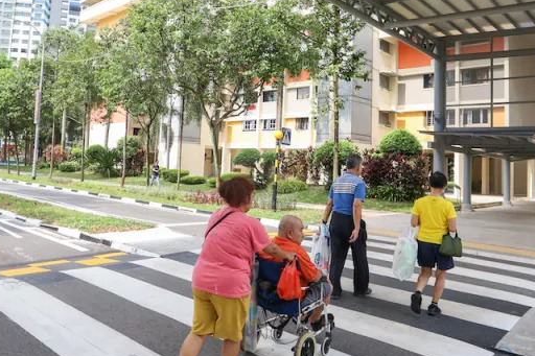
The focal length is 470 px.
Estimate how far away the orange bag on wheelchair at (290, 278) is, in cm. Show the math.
Edge pixels: (290, 262), (290, 300)
Actual size ≈ 29.2 cm
Size in the image = 300 − 262 = 38 px
Distance = focal length × actual size ÷ size in the image = 470 × 29.2 ÷ 38 = 361.2 cm
